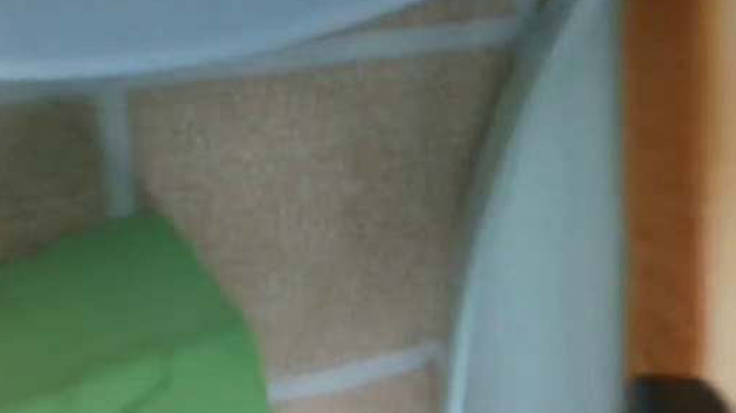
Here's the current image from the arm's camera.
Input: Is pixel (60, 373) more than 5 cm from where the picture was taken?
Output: yes
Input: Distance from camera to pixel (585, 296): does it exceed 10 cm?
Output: yes
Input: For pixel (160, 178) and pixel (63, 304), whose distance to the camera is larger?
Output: Pixel (160, 178).
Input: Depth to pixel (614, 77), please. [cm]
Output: It's 15.1 cm away.
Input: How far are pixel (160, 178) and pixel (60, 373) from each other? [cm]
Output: Around 3.6 cm.
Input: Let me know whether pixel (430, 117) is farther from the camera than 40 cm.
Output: no
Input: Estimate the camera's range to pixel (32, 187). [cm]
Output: It's 13.3 cm away.
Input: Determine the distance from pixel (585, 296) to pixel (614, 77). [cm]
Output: Estimated: 2.9 cm.
